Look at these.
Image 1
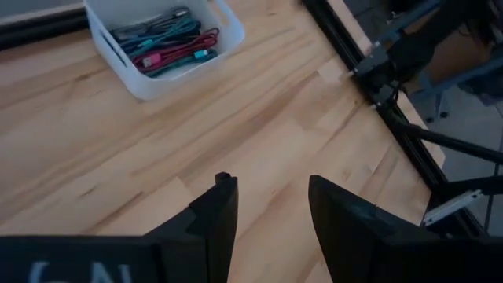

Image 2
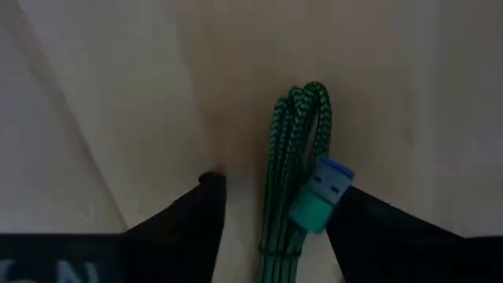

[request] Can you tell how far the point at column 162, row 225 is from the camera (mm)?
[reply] roughly 63 mm
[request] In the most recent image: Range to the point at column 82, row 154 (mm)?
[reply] roughly 100 mm
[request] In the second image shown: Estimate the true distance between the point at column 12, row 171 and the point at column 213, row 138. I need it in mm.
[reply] roughly 80 mm
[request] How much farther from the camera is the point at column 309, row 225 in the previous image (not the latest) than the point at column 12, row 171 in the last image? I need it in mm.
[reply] 369 mm
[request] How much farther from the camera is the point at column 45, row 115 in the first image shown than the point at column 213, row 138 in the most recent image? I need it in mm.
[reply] 203 mm
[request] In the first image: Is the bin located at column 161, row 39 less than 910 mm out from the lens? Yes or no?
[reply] yes
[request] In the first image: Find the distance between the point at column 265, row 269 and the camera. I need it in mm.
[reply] roughly 399 mm
